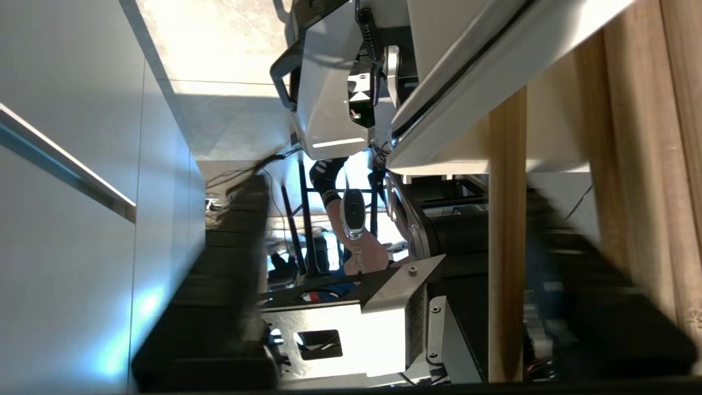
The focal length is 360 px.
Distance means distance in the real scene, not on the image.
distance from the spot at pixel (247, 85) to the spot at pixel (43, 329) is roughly 75.6 centimetres
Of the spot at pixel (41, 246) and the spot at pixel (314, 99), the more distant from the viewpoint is the spot at pixel (314, 99).
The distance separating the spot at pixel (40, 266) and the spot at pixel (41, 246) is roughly 2.0 centimetres.
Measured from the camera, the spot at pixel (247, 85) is 96.5 centimetres away.
